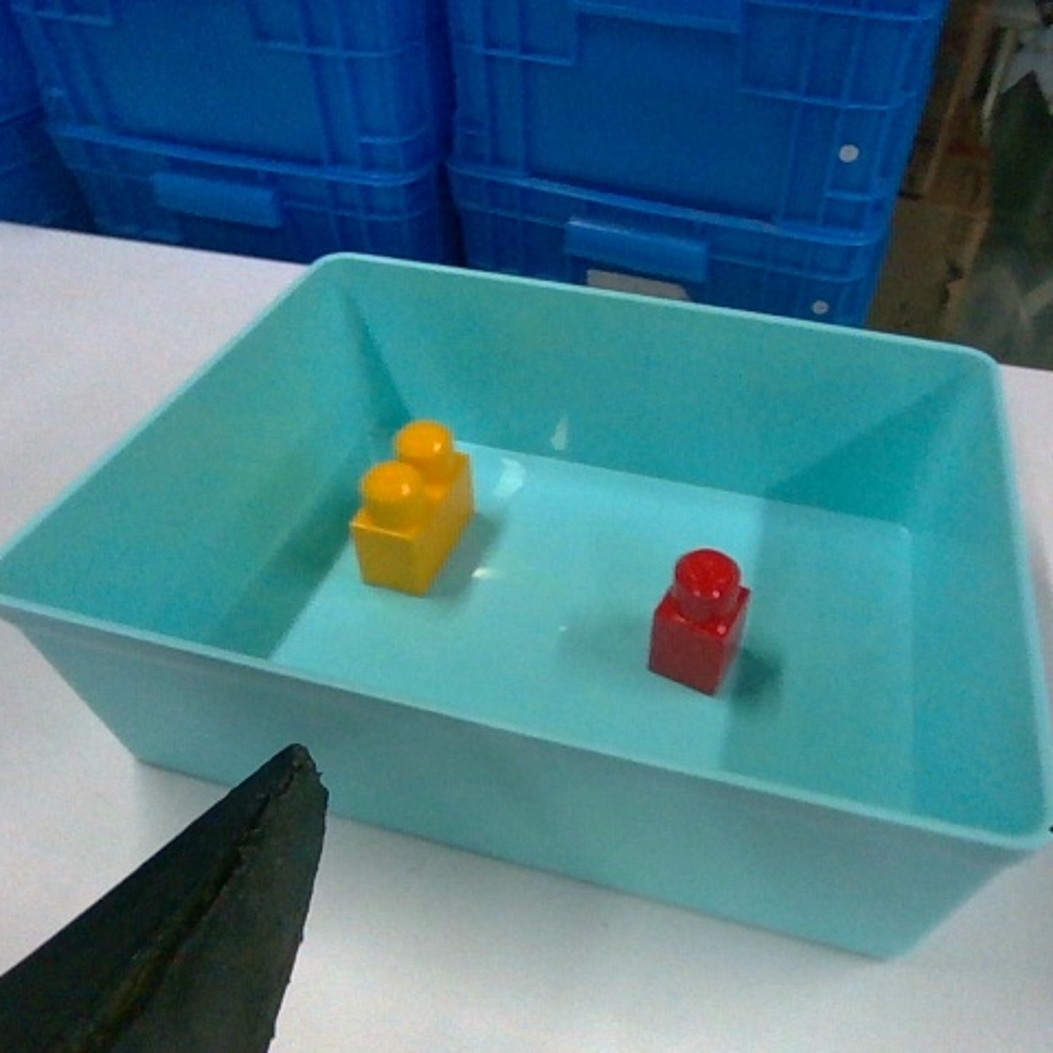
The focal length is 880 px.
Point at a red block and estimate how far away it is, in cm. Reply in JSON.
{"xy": [698, 626], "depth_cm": 34.1}
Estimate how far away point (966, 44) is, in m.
0.85
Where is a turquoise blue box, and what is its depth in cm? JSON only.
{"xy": [867, 768], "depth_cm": 34.0}
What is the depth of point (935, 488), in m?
0.40
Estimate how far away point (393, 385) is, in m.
0.46
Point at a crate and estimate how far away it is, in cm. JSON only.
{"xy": [312, 82], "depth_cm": 58.9}
